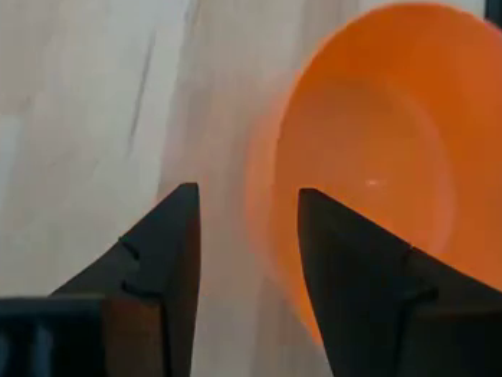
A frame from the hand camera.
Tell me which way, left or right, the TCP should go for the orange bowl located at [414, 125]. right
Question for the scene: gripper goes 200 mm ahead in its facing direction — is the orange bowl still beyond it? no
